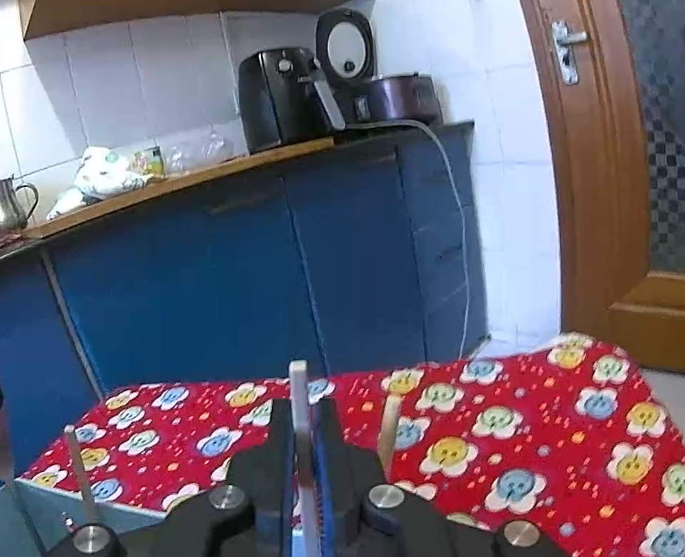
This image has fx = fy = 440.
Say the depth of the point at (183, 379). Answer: 72.0 cm
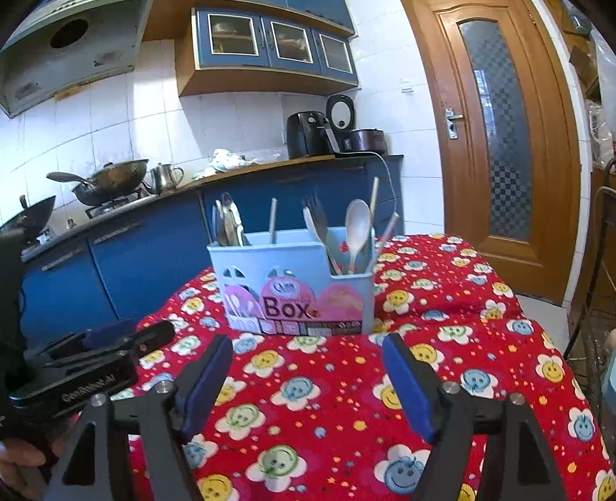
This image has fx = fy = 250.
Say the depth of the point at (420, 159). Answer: 136.0 cm
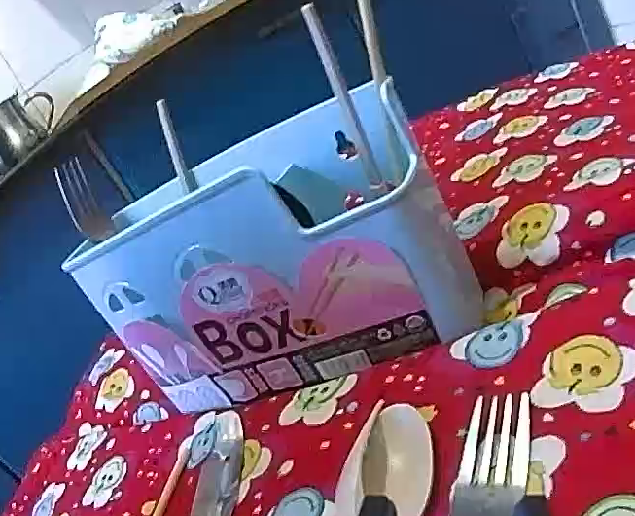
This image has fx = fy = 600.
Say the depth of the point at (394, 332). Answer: 26.2 cm
